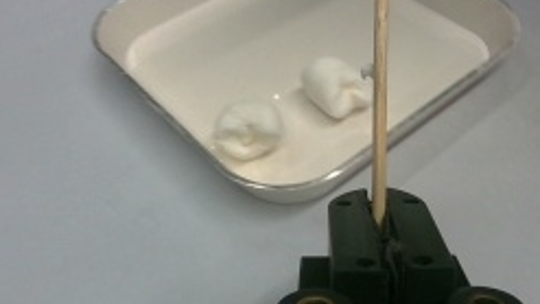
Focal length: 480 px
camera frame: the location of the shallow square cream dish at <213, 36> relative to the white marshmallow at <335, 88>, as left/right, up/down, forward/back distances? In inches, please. 2.4 to the left, 1.5 up, 1.8 forward
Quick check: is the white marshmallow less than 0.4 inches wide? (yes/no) no
